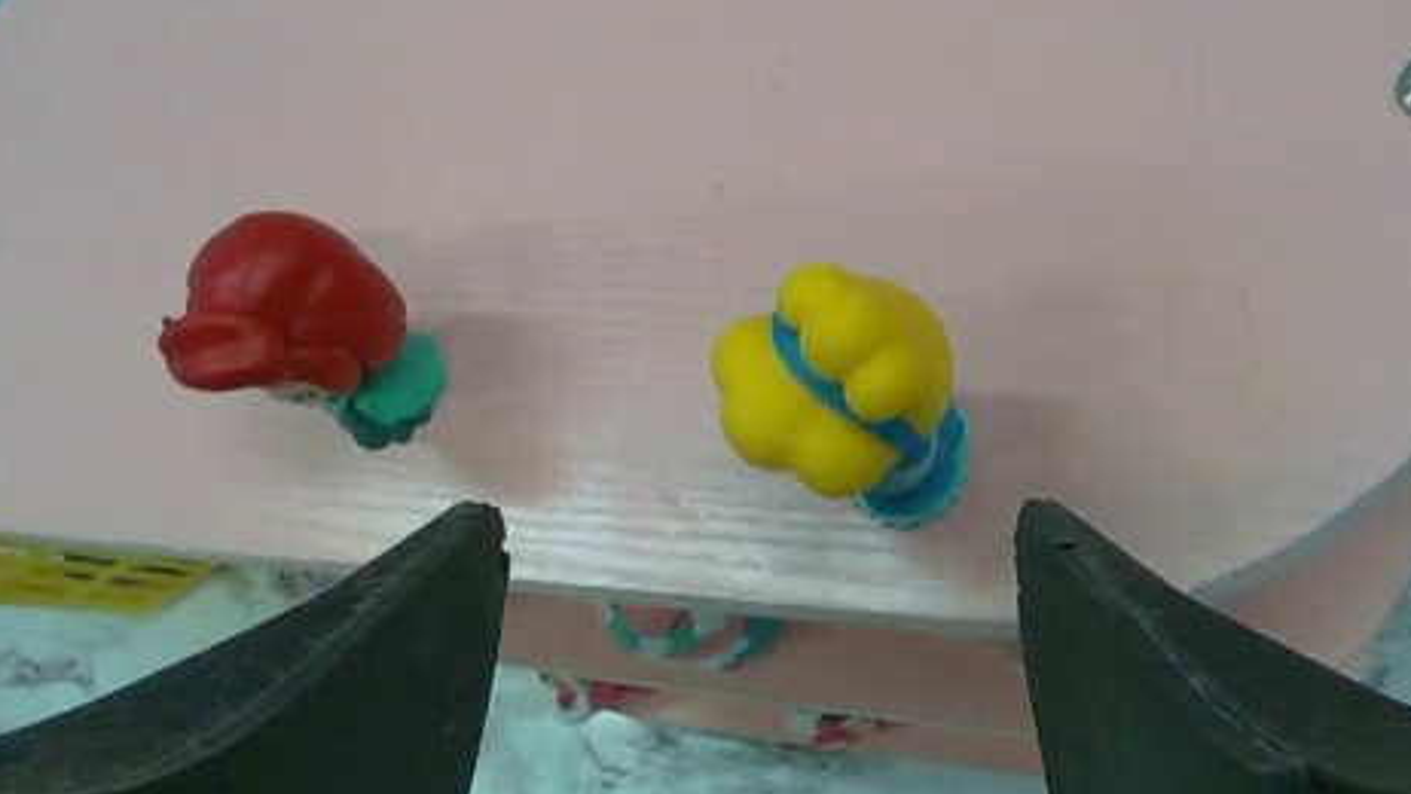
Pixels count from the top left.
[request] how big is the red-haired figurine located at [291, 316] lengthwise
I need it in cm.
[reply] 5.1 cm
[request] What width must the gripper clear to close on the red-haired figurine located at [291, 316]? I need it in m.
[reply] 0.029 m
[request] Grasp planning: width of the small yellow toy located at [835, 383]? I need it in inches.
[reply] 1.1 in
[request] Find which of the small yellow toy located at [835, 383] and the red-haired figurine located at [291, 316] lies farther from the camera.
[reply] The red-haired figurine
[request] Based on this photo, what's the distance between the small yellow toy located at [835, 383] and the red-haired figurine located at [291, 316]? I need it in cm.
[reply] 10.0 cm
